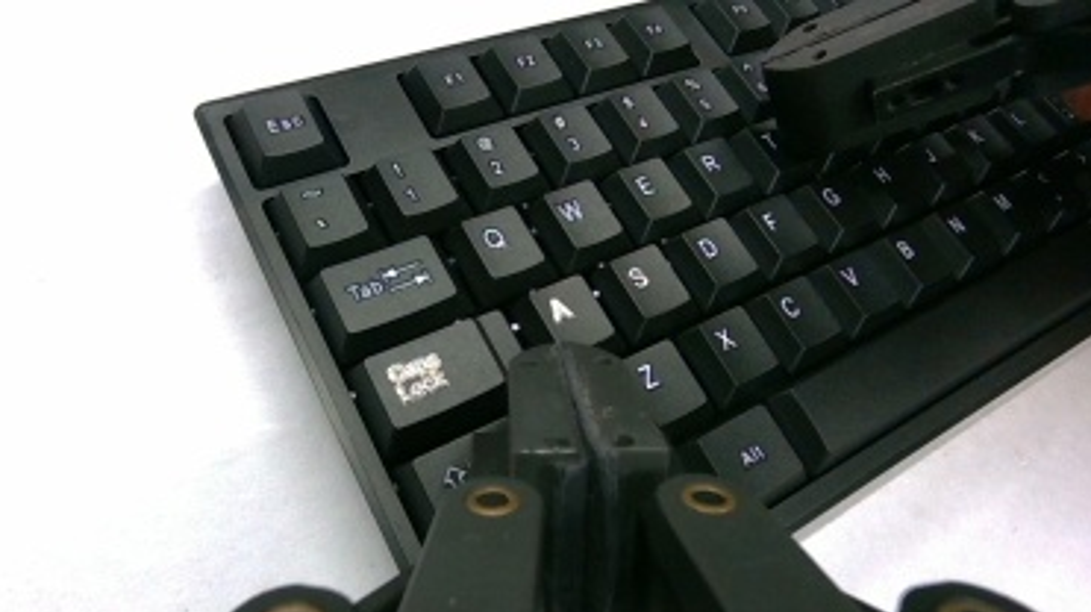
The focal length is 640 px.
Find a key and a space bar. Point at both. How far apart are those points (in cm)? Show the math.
Key: at (386, 298), depth ≈ 11.6 cm
Space bar: at (848, 404), depth ≈ 12.7 cm
Offset across the image ≈ 9.2 cm
Depth offset = 12.7 − 11.6 = 1.1 cm
Total distance = √(offset across the image² + depth offset²) = √(9.2² + 1.1²) = 9.3 cm
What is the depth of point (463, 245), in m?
0.125
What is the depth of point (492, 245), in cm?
12.4
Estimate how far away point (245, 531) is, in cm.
11.3
